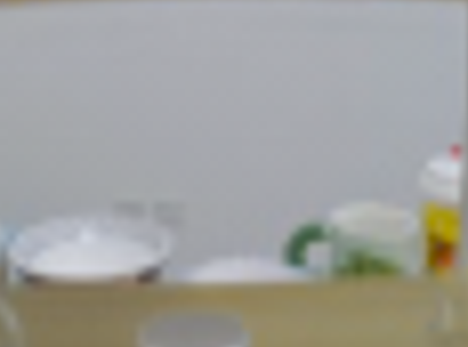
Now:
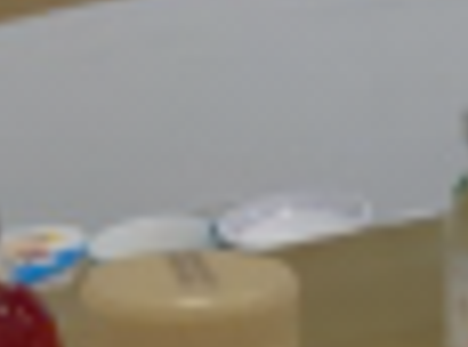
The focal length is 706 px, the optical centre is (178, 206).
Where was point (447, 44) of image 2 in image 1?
[413, 76]
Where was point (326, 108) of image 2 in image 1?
[276, 122]
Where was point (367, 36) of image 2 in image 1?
[329, 54]
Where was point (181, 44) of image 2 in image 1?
[137, 34]
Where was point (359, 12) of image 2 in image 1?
[325, 29]
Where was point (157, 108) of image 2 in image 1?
[103, 95]
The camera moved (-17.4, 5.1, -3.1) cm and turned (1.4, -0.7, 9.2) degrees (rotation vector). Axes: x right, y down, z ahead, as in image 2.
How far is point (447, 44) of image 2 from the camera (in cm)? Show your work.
Same point in image 1: (413, 76)
Lens distortion: too large to triangulate
Depth by eye ≈ 202.8 cm
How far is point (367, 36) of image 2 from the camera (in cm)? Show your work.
Same point in image 1: (329, 54)
Lens distortion: too large to triangulate
Depth by eye ≈ 201.4 cm
